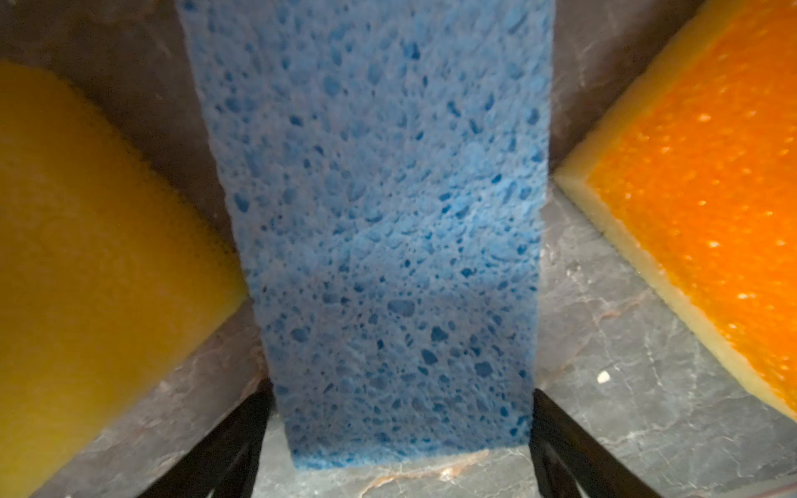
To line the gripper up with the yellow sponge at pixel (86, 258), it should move 59 millimeters left and 62 millimeters up.
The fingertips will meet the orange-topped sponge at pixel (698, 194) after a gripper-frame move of 68 millimeters right, 69 millimeters up and 1 millimeter back.
